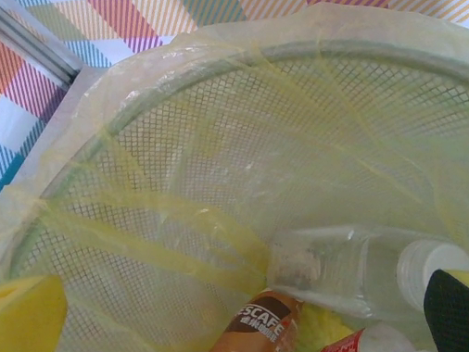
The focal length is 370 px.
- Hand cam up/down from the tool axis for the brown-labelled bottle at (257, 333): down
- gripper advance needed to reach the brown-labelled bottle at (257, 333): 12.8 centimetres
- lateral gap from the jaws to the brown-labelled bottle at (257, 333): 1.2 centimetres to the right
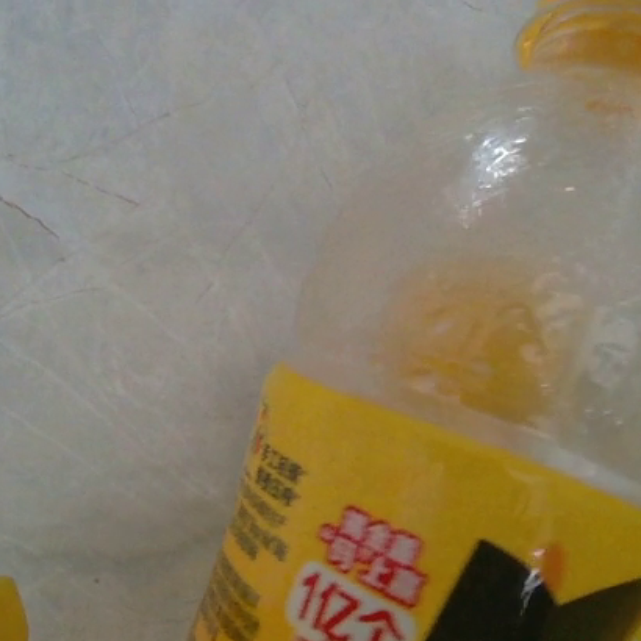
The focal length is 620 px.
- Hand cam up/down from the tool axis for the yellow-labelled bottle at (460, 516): up
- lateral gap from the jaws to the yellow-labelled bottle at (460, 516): 1.4 centimetres to the right
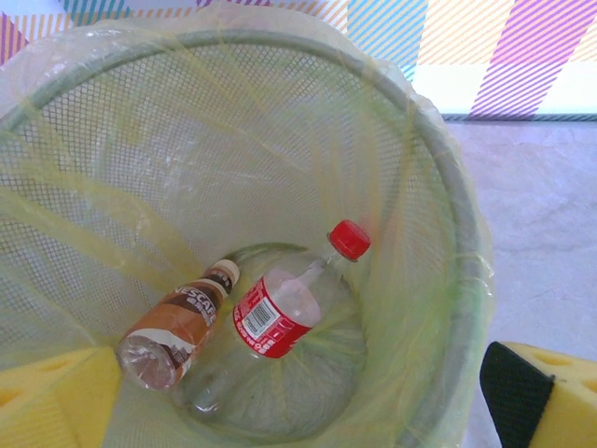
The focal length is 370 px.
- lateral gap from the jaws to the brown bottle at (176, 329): 9.9 centimetres to the left
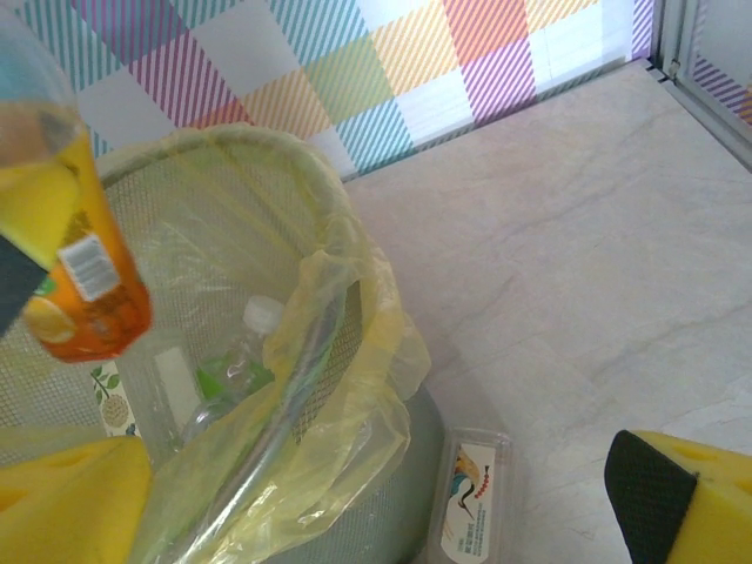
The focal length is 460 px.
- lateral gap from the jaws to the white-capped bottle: 8.8 centimetres to the left
